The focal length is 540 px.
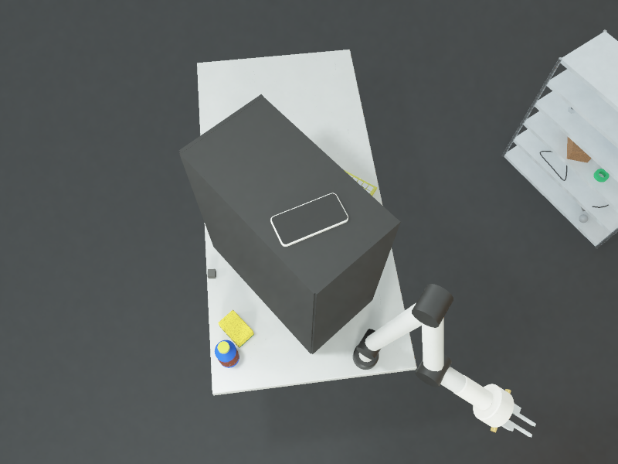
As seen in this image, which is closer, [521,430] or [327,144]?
[521,430]

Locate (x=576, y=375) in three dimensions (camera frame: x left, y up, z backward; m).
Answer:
(-1.182, -0.633, -2.377)

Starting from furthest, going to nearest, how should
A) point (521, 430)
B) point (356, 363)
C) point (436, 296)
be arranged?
point (356, 363)
point (521, 430)
point (436, 296)

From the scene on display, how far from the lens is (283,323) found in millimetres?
1549

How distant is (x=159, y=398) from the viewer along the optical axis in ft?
7.60

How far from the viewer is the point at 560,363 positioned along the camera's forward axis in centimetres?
239.9

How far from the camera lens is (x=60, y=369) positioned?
2367 mm

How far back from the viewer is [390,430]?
2270 millimetres

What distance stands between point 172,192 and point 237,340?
1.45 metres

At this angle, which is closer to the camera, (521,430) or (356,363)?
(521,430)

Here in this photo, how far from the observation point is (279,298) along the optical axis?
1.35 meters

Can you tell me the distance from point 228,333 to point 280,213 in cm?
52.1

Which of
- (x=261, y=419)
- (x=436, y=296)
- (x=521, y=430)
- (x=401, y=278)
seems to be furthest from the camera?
(x=401, y=278)

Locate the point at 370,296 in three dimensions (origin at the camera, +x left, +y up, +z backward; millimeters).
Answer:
(-173, -181, -1513)

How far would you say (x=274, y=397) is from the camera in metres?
2.33

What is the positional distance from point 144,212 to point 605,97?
7.009 ft

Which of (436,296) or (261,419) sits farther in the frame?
(261,419)

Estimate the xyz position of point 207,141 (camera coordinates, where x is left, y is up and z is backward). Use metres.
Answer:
(0.228, 0.204, -1.209)

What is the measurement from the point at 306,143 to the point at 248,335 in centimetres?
58.8

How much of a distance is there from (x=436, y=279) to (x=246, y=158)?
161.3 cm

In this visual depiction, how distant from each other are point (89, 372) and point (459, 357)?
163.5cm

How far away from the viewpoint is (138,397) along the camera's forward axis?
231.8cm

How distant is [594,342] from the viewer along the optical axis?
2.44 metres
